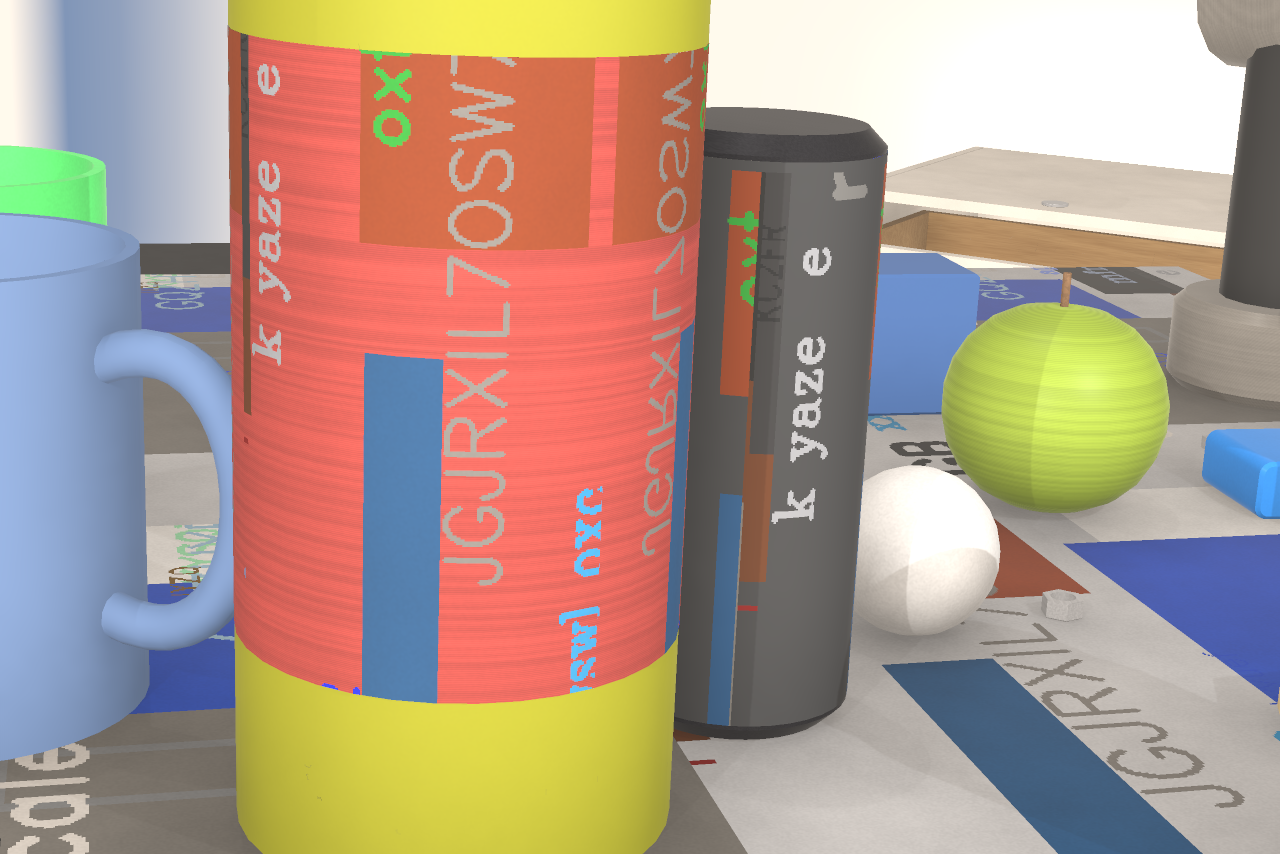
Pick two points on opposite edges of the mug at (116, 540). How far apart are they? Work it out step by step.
Physical size ≈ 10.9 cm
Edges: (116, 722), (117, 229)
Size in the image = √((117 - 116)² + (722 - 229)²) = 493 px
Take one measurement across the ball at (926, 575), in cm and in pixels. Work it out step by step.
Physical size ≈ 4.1 cm
Edges: (922, 634), (935, 468)
Size in the image = √((935 - 922)² + (634 - 468)²) = 167 px
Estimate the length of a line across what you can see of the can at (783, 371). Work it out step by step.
Physical size ≈ 13.7 cm
Edges: (764, 738), (797, 110)
Size in the image = √((797 - 764)² + (738 - 110)²) = 629 px
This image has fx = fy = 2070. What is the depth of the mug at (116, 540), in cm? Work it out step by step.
Depth = focal length · physical size / size in the image = 2070 · 10.9 / 493 = 45.8 cm
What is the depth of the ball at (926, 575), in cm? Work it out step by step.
Depth = focal length · physical size / size in the image = 2070 · 4.1 / 167 = 50.8 cm
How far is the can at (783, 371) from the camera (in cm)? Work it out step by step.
Depth = focal length · physical size / size in the image = 2070 · 13.7 / 629 = 45.1 cm
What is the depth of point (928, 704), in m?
0.481
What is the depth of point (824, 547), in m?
0.447
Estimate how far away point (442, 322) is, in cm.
35.1
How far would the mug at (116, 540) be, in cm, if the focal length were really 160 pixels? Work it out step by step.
Depth = focal length · physical size / size in the image = 160 · 10.9 / 493 = 3.5 cm
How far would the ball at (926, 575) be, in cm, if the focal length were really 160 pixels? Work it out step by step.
Depth = focal length · physical size / size in the image = 160 · 4.1 / 167 = 3.9 cm
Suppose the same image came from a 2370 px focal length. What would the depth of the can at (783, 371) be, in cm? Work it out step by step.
Depth = focal length · physical size / size in the image = 2370 · 13.7 / 629 = 51.6 cm
